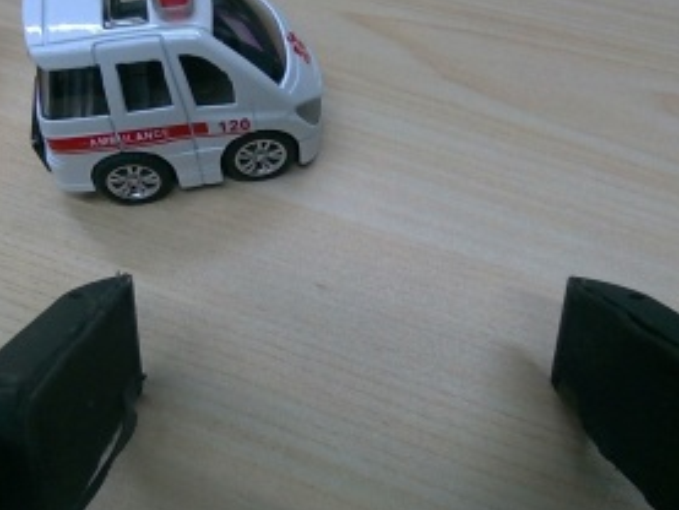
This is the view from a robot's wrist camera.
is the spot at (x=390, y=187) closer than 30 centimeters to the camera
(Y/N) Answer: Y
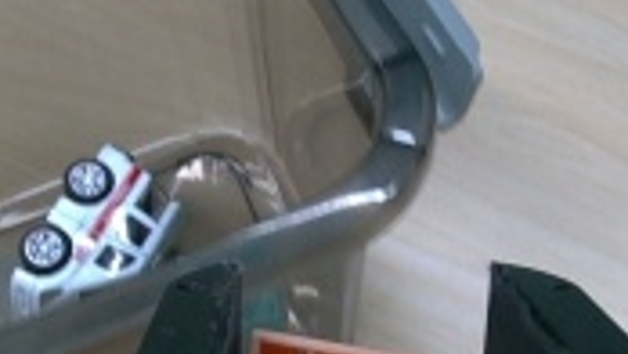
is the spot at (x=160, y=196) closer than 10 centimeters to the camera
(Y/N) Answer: N
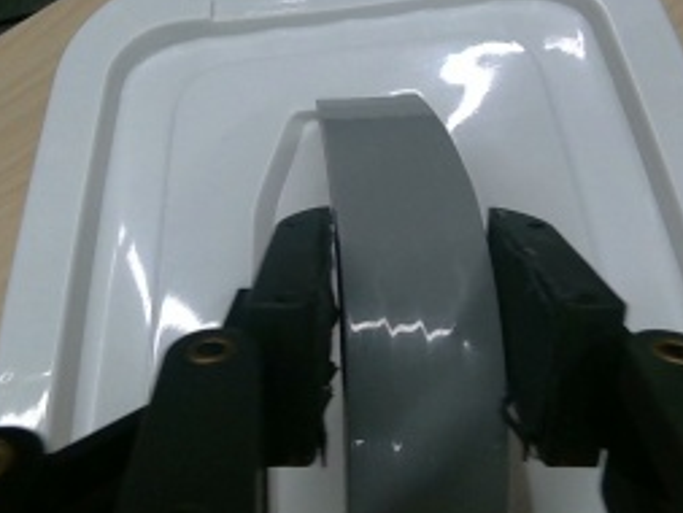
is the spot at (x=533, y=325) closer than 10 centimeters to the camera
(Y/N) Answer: Y
